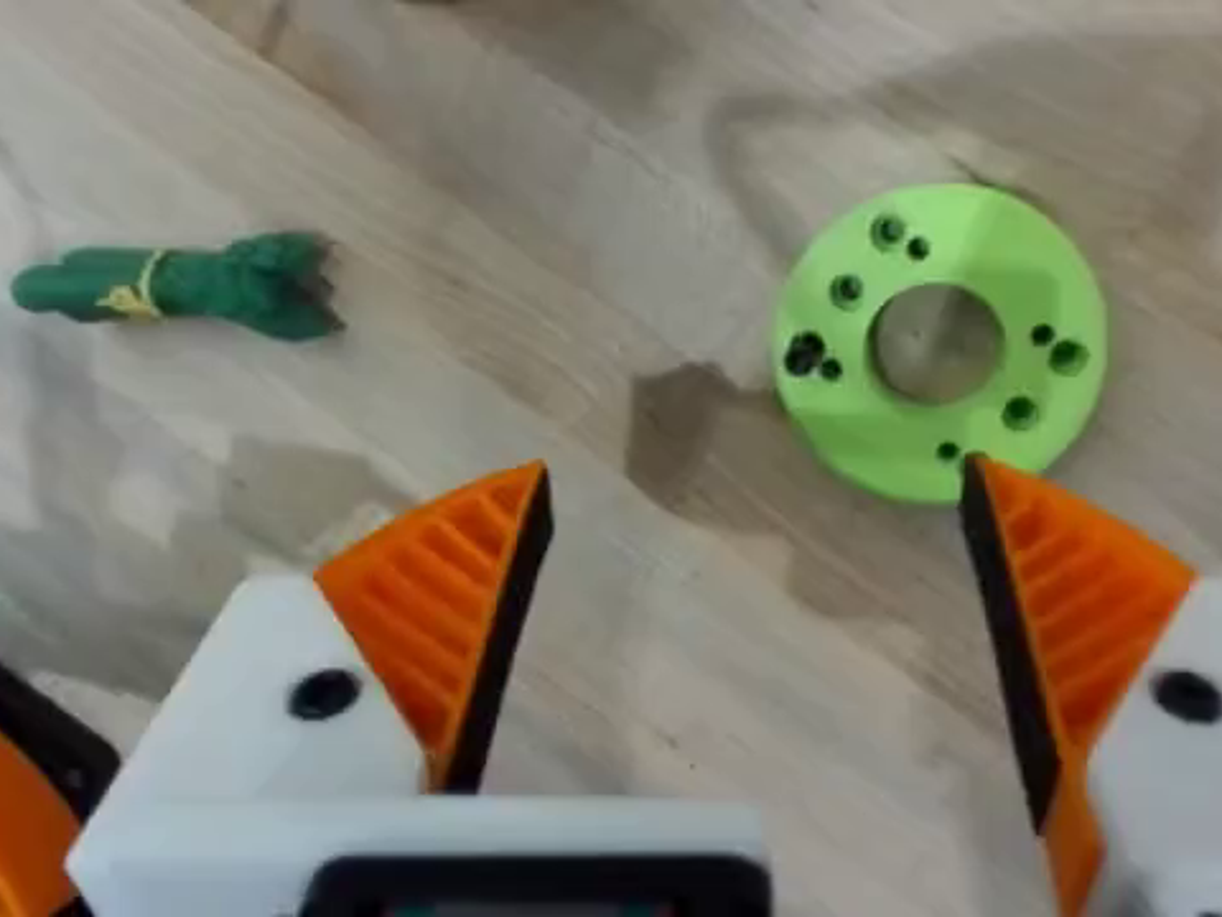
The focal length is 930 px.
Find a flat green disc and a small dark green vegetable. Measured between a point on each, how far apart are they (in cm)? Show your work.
Flat green disc: pixel (938, 340), depth ≈ 27.1 cm
Small dark green vegetable: pixel (174, 281), depth ≈ 29.8 cm
Difference in the image plane ≈ 24.0 cm
Depth difference = 29.8 − 27.1 = 2.7 cm
Straight-line distance = √(difference in the image plane² + depth difference²) = √(24.0² + 2.7²) = 24.2 cm
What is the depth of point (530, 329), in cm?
29.9
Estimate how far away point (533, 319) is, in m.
0.298
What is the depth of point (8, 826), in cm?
18.5
